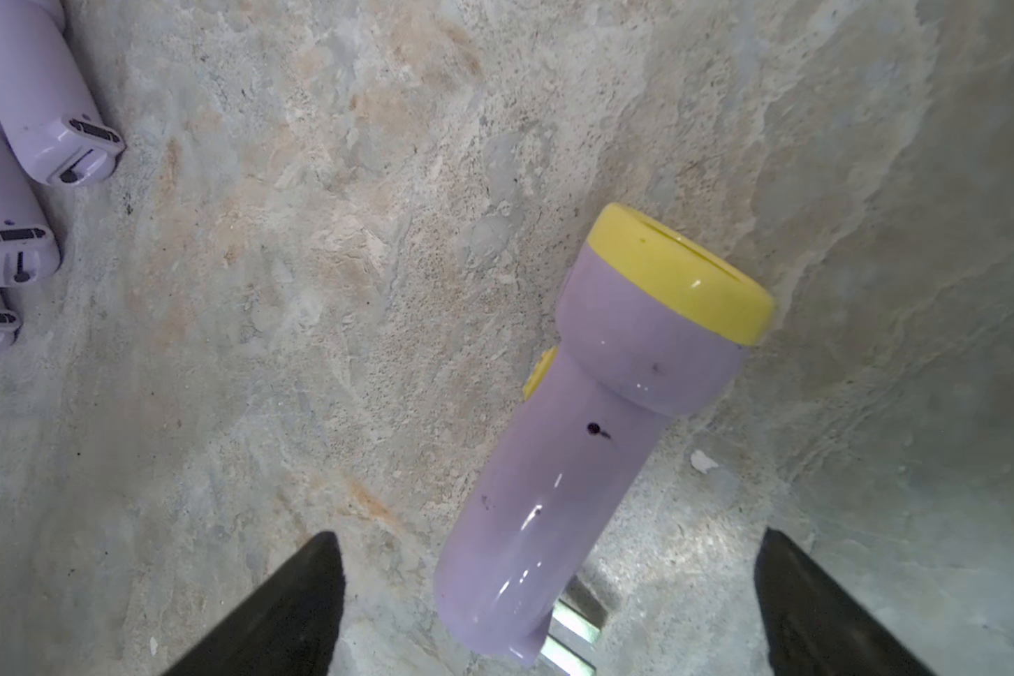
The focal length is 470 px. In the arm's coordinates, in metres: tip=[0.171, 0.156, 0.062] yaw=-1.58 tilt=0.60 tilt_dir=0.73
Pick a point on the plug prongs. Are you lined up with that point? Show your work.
Plug prongs: pixel (577, 625)
Spot straight below the gripper: (581, 505)
Error right in the image ≈ -0.013 m
Error up in the image ≈ -0.055 m
Image right, in the arm's axes = (cos(yaw), sin(yaw)) = (cos(-1.58), sin(-1.58)) = (-0.009, -1.000)
Image up, in the arm's axes = (-sin(yaw), cos(yaw)) = (1.000, -0.009)
Move = error right × image right + error up × image up = -0.013 × (-0.009, -1.000) + (-0.055) × (1.000, -0.009) = (-0.055, 0.013) m
New position = tip + move = (0.171, 0.156) + (-0.055, 0.013) = (0.116, 0.169) m
Distance to move = √((-0.055)² + 0.013²) = 0.057 m
Lined up (within 0.02 m)? 0.057 ≥ 0.02, so no
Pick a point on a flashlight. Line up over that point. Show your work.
Flashlight: pixel (589, 432)
Spot straight below the gripper: (581, 505)
Error right in the image ≈ 0.002 m
Error up in the image ≈ 0.017 m
Image right, in the arm's axes = (cos(yaw), sin(yaw)) = (cos(-1.58), sin(-1.58)) = (-0.009, -1.000)
Image up, in the arm's axes = (-sin(yaw), cos(yaw)) = (1.000, -0.009)
Move = error right × image right + error up × image up = 0.002 × (-0.009, -1.000) + 0.017 × (1.000, -0.009) = (0.017, -0.002) m
New position = tip + move = (0.171, 0.156) + (0.017, -0.002) = (0.188, 0.154) m
Distance to move = √(0.017² + (-0.002)²) = 0.017 m
Lined up before the move (within 0.02 m)? 0.017 < 0.02, so yes
